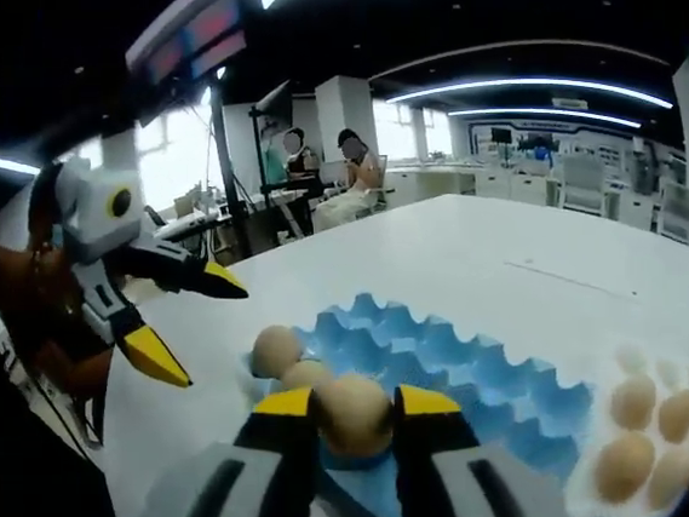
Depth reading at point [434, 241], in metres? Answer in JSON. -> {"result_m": 0.49}
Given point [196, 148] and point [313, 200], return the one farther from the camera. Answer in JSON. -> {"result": "point [196, 148]"}
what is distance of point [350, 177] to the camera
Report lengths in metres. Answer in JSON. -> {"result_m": 2.27}
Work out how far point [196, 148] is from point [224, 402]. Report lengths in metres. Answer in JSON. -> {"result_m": 4.46}
